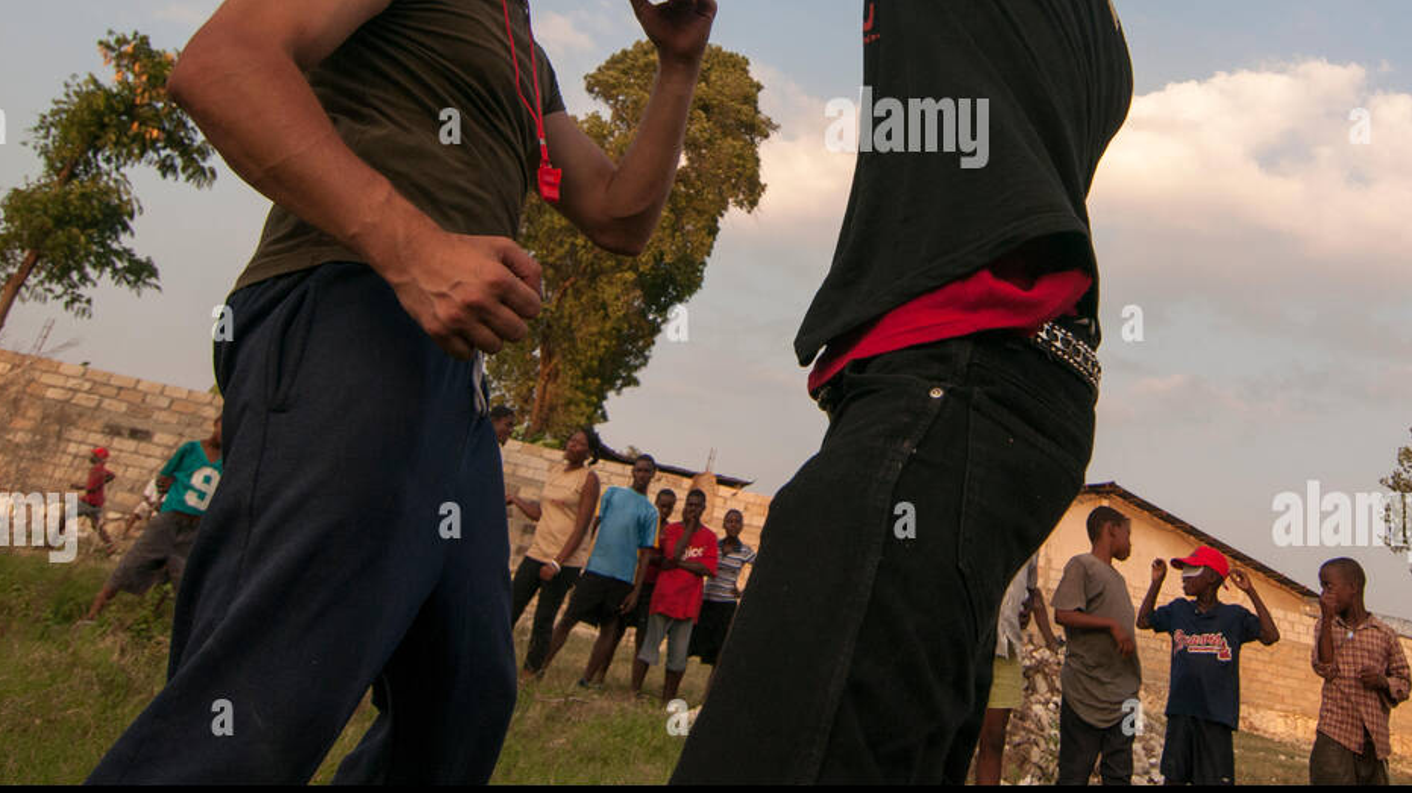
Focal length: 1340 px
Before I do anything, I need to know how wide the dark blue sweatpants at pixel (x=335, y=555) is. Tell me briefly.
Maybe 0.32 m.
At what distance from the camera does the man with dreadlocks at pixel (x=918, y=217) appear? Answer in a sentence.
It's roughly 1.41 m from the lens.
